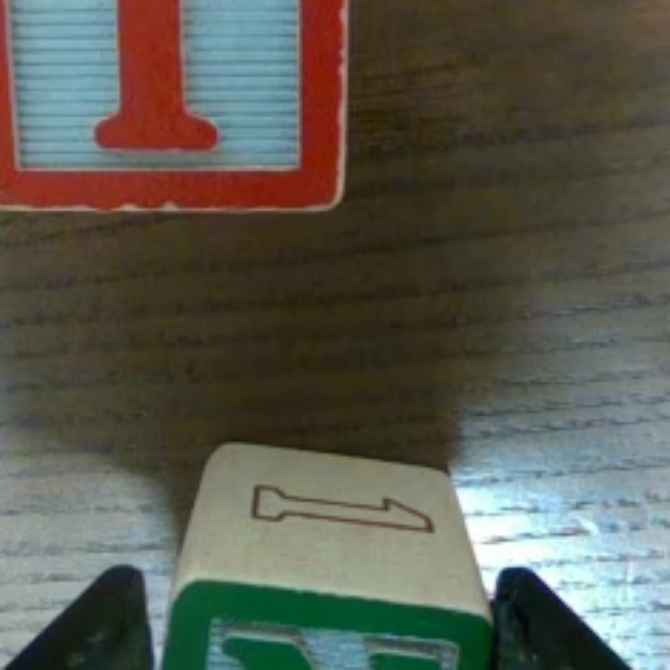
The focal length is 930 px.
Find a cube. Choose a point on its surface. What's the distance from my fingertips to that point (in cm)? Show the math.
Where the fingertips would meet: at (299, 622), depth ≈ 9.5 cm
Cube: at (332, 620), depth ≈ 8.3 cm
Forward = object depth - fingertip depth = 8.3 - 9.5 = -1.2 cm
Right of the fingertips ≈ 0.3 cm
Down from the fingertips ≈ -0.5 cm
Straight-line distance = sqrt(forward^2 + right^2 + down^2) = sqrt((-1.2)^2 + 0.3^2 + (-0.5)^2) = 1.3 cm
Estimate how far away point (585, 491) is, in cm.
11.3
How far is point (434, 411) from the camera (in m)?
0.111
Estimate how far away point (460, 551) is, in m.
0.093
